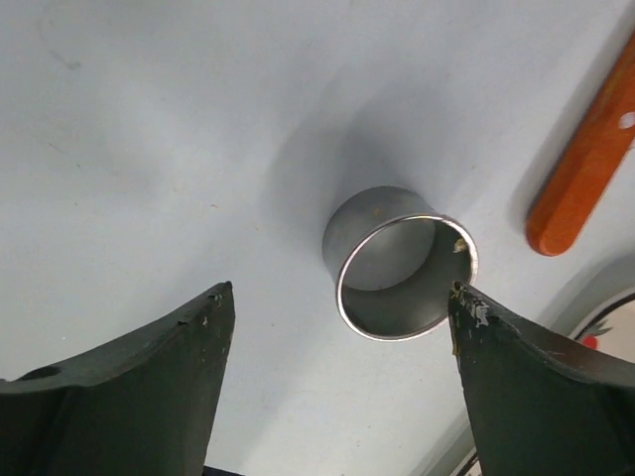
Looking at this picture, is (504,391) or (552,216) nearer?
(504,391)

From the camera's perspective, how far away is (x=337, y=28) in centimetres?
15.2

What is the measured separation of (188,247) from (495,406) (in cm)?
12.9

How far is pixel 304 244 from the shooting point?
7.46 inches

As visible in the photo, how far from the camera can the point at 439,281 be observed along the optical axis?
0.638ft

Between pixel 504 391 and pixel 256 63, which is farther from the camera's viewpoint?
pixel 256 63

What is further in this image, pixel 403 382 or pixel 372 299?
pixel 403 382

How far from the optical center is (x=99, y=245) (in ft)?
0.561

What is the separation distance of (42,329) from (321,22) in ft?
0.542

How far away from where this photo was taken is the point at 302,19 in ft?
0.488

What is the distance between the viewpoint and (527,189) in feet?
0.661

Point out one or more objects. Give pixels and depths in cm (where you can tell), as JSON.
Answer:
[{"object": "steel ring cutter", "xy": [402, 262]}, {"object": "orange handle", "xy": [606, 140], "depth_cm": 18.2}]

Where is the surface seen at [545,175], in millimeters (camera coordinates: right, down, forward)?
(111, -31, 200)

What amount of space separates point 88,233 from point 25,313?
45 millimetres

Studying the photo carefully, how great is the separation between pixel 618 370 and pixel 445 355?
0.181m

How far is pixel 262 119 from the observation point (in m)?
0.161

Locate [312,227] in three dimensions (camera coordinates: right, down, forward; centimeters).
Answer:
(-0.2, -0.4, 18.6)

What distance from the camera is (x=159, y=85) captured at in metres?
0.150
